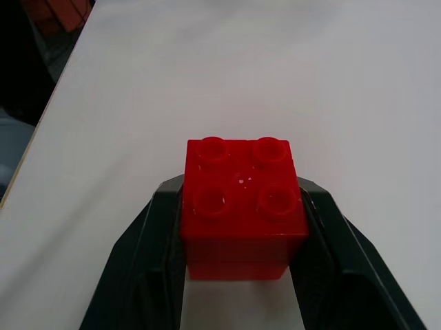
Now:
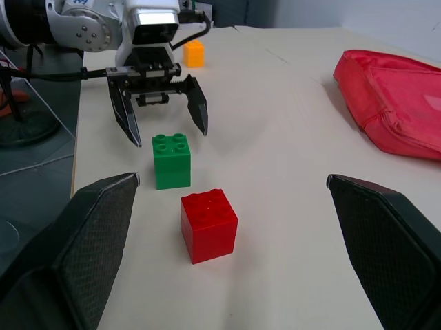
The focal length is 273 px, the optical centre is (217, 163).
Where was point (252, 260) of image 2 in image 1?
hidden
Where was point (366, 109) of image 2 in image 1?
out of view
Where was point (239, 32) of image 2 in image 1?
out of view
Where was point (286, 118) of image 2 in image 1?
[430, 13]
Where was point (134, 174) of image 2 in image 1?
on the gripper
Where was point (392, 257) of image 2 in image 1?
on the gripper
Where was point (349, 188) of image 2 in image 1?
on the gripper
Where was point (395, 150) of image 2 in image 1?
out of view
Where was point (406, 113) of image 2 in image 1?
out of view
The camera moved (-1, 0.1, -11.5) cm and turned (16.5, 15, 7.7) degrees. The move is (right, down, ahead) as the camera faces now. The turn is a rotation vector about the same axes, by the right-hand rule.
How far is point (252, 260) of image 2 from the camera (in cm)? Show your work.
Same point in image 1: hidden, so can't triangulate
Estimated depth: about 19.7 cm
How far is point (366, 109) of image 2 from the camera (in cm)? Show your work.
Same point in image 1: out of view, so can't triangulate
Estimated depth: about 35.2 cm
